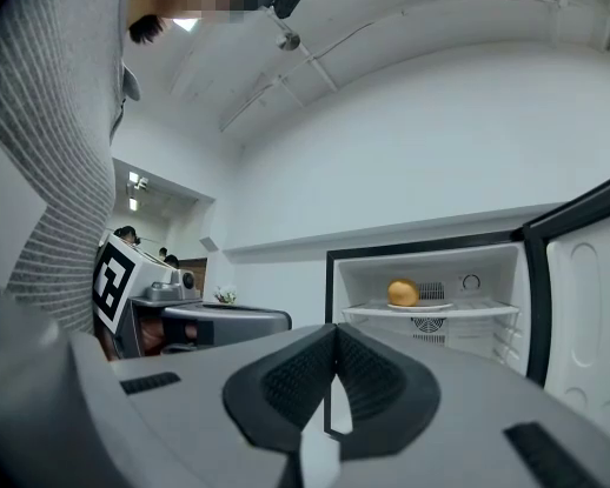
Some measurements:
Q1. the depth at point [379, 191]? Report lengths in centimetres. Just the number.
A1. 103.6

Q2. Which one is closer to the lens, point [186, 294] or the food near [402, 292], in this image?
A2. point [186, 294]

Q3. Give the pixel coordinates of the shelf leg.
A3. not found

